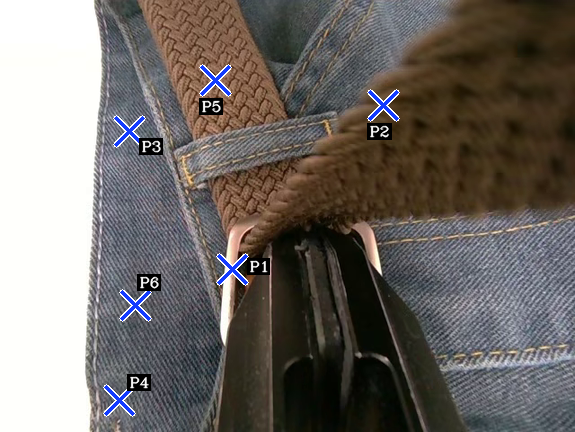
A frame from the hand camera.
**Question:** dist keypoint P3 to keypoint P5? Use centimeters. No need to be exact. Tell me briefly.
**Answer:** roughly 4 cm

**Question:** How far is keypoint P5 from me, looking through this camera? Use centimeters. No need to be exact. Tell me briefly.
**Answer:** Roughly 12 cm.

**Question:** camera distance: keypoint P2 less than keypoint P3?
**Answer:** Yes.

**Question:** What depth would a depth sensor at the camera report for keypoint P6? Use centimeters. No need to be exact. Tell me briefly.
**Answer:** Roughly 11 cm from the viewpoint.

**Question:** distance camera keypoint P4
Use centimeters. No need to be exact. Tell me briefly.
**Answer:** Approximately 10 cm.

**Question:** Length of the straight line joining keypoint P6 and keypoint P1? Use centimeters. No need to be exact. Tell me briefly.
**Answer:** Somewhere around 4 cm.

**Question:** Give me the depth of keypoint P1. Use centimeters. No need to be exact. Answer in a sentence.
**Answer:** It's roughly 9 cm from the lens.

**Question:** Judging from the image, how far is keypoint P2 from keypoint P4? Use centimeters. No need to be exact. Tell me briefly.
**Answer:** Close to 10 cm.

